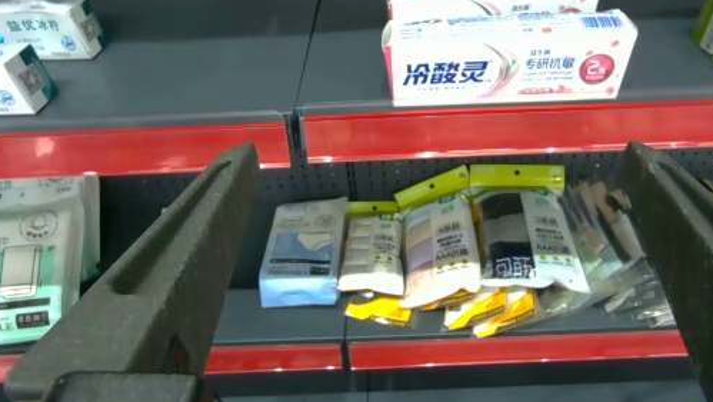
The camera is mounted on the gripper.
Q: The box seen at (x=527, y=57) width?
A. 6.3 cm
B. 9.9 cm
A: A
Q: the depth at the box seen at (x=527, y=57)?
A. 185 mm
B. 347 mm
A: B
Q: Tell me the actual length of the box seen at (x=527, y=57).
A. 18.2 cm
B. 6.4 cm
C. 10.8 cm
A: A
